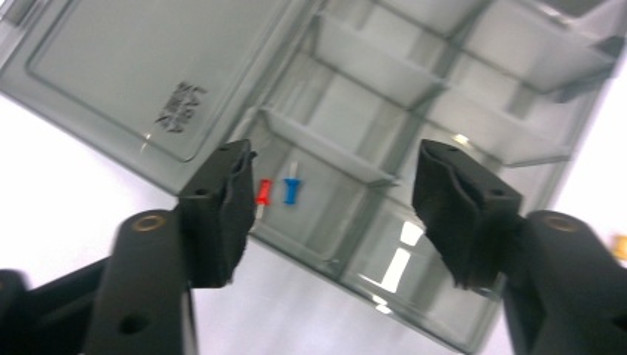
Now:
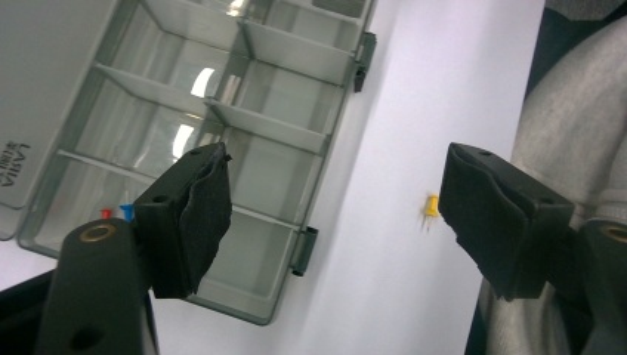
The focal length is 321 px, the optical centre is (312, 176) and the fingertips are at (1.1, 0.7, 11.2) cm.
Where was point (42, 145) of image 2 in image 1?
[219, 93]
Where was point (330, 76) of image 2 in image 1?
[538, 78]
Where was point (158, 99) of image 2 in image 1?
[342, 64]
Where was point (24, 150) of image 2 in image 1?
[199, 94]
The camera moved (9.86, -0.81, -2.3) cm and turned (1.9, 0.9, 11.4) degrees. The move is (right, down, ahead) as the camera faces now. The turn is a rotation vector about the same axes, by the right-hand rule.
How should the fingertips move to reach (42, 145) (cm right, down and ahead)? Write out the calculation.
In image 1: (219, 93)
Lens distortion: small
Without the rotation = (219, 93) rotated by (-1.9, -0.9, -11.4) degrees = (201, 124)
Shift in x = 201 - 42 = 159 px
Pixels from centre = 201 - 312 = -111 px
Depth = (focal length * move right - pixels from centre * move ahead) / shift = (321 * 9.86 - (-111) * (-2.3)) / 159 = (3165.06 - 255.3) / 159 = 2909.76 / 159 = 18.3 cm
Right of the camera ≈ -15.6 cm
Down from the camera ≈ -1.8 cm
From the fingertips = (right, down, depth) - fingertips = (-15.6, -1.8, 18.3) - (1.1, 0.7, 11.2) = (-16.7, -2.5, 7.1) cm
Between the fingers? no
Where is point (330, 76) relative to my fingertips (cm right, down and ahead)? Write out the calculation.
In image 1: (538, 78)
Lens distortion: small
Without the rotation = (538, 78) rotated by (-1.9, -0.9, -11.4) degrees = (506, 49)
Shift in x = 506 - 330 = 176 px
Pixels from centre = 506 - 312 = 194 px
Depth = (focal length * move right - pixels from centre * move ahead) / shift = (321 * 9.86 - 194 * (-2.3)) / 176 = (3165.06 - (-446.2)) / 176 = 3611.26 / 176 = 20.5 cm
Right of the camera = (x - centre x) * depth / focal length = (330 - 312) * 20.5 / 321 = 1.1 cm
Down from the camera = (y - centre y) * depth / focal length = (76 - 176) * 20.5 / 321 = -6.4 cm
From the fingertips = (right, down, depth) - fingertips = (1.1, -6.4, 20.5) - (1.1, 0.7, 11.2) = (0.0, -7.1, 9.3) cm
Between the fingers? no
